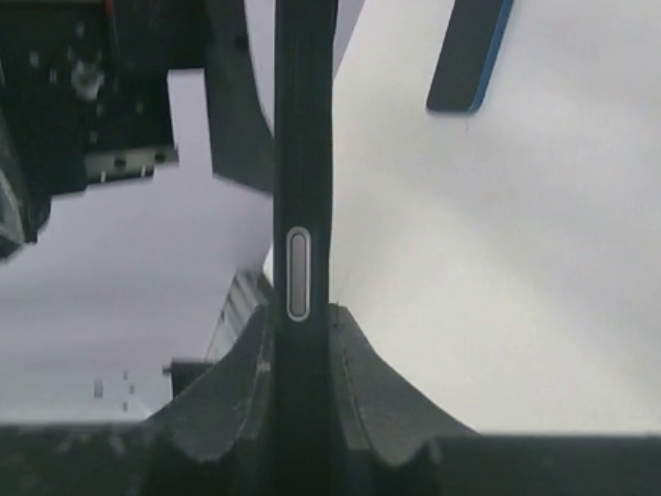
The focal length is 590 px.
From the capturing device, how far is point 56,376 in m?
0.514

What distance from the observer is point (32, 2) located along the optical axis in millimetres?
248

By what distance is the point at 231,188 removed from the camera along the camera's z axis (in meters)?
0.834

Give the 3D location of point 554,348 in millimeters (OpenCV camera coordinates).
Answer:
(142, 64, 379)

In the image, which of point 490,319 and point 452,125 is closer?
point 490,319

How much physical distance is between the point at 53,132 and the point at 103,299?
2.009 ft

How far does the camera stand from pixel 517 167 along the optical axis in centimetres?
44.1

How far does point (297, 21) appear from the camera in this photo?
12.3 centimetres

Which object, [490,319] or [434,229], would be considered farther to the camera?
[434,229]

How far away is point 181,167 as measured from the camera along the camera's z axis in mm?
794

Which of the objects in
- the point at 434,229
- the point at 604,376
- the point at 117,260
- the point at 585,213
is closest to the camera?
the point at 604,376

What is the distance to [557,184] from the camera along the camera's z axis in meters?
0.407

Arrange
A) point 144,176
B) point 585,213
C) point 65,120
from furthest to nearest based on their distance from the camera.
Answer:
point 585,213 > point 144,176 > point 65,120

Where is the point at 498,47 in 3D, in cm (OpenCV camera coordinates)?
(13.7, -16.4, 48.7)

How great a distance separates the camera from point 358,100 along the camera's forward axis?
2.236 ft

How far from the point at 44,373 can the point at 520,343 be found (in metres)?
0.400

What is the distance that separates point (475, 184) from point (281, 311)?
1.268ft

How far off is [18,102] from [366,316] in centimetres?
38.6

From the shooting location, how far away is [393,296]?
54.2 cm

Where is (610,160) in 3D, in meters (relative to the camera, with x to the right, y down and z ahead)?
(0.175, -0.055, 0.375)

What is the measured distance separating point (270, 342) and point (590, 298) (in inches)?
11.93

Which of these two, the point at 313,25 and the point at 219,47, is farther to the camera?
the point at 219,47
